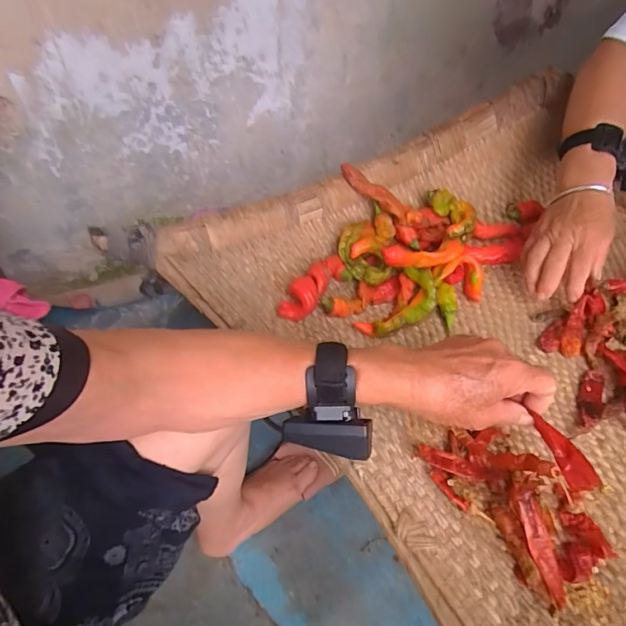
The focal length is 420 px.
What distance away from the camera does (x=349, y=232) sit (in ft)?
1.647

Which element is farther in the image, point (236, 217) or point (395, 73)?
point (395, 73)

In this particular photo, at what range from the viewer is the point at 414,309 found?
0.465m

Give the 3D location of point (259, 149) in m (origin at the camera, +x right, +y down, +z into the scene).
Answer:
(-0.118, -0.364, 0.932)

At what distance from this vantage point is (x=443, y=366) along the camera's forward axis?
0.310m

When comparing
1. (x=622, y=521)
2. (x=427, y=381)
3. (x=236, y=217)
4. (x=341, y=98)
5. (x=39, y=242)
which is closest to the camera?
(x=427, y=381)

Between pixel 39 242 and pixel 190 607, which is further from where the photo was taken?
pixel 39 242

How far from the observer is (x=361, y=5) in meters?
0.812

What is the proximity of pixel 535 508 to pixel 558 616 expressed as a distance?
68 millimetres

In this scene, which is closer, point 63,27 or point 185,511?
point 185,511

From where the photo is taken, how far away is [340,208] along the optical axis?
0.523 meters

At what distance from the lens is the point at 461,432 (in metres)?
0.379

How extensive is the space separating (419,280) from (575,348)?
17.4 centimetres

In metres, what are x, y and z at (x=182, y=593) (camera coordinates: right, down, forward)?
(-0.200, 0.431, 0.647)

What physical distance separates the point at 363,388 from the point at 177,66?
714 mm

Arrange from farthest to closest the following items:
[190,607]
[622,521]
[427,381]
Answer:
[190,607] → [622,521] → [427,381]

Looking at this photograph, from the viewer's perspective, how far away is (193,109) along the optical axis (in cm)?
80.7

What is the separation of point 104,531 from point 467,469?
30.2 cm

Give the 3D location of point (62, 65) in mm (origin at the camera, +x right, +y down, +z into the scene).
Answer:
(-393, -389, 657)

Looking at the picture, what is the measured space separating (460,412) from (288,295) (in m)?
0.247

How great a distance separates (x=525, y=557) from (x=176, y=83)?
85.2 cm

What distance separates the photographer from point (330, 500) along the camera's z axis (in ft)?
2.331

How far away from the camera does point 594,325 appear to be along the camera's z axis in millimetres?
444
